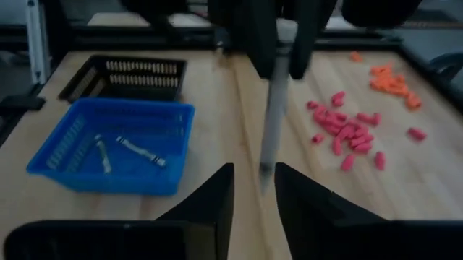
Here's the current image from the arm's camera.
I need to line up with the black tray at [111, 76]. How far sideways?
left: 21.7 cm
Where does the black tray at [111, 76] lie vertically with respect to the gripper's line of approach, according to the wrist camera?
up: 0.3 cm
